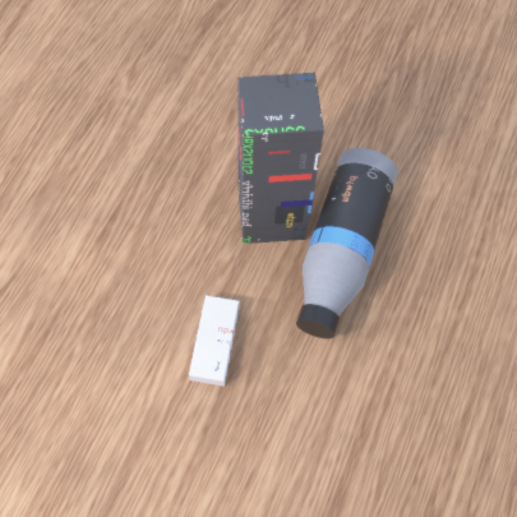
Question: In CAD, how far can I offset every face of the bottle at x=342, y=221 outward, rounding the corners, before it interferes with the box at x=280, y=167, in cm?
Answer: 0.6 centimetres

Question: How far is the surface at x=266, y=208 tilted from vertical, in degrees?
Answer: 0°

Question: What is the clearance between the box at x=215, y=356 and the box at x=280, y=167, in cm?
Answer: 5.4 centimetres

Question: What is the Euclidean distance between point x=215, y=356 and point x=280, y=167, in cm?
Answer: 15.0 centimetres

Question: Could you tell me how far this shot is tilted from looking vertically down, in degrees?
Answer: 25°

